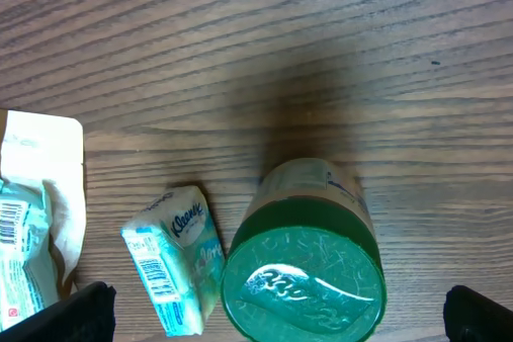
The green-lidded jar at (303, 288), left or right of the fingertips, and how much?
0.006 m right.
